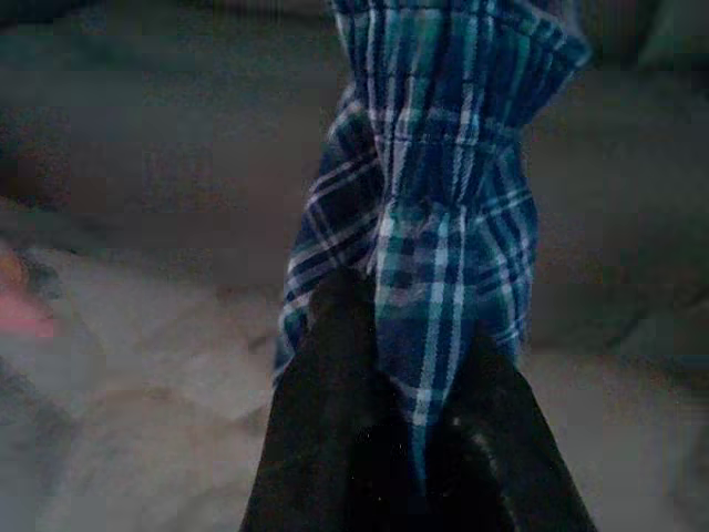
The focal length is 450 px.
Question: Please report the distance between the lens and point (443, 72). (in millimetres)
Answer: The camera is 62 mm from point (443, 72).

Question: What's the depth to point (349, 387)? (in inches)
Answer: I'd estimate 2.2 in.

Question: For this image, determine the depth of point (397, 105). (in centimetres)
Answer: 6.5 cm or so.

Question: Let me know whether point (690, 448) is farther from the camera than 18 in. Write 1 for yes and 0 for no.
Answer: 1

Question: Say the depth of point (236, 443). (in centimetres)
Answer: It's roughly 74.2 cm from the lens.

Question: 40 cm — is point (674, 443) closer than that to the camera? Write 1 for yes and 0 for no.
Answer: 0

